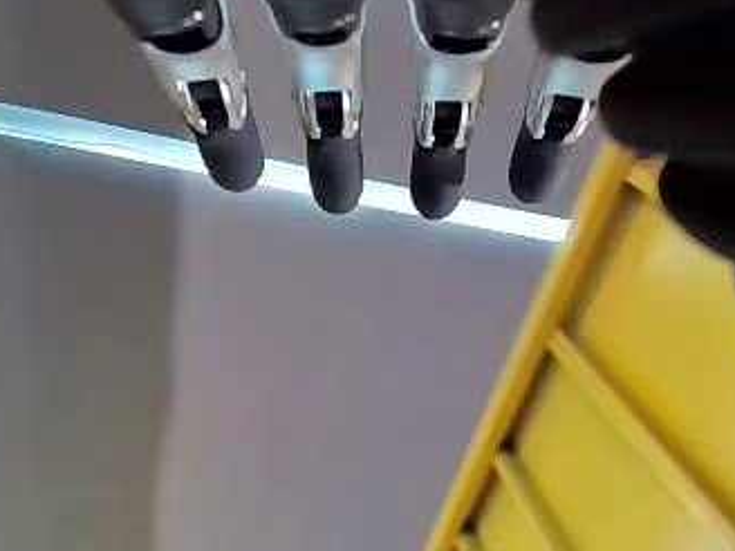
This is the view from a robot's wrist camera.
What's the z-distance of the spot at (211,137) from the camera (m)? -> 0.184 m.
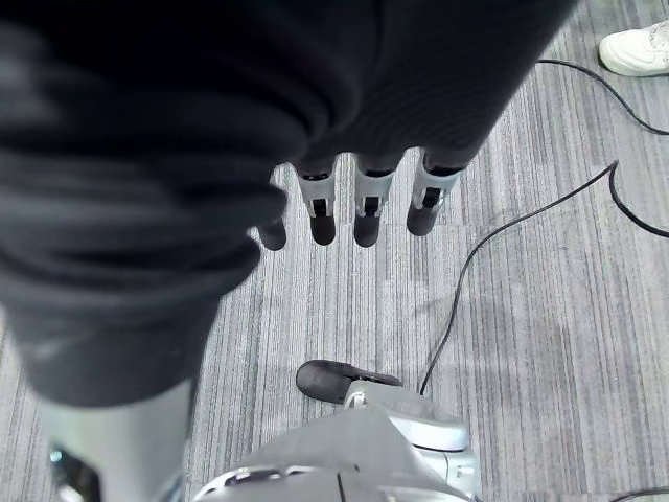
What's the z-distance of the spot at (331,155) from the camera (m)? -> 0.108 m.
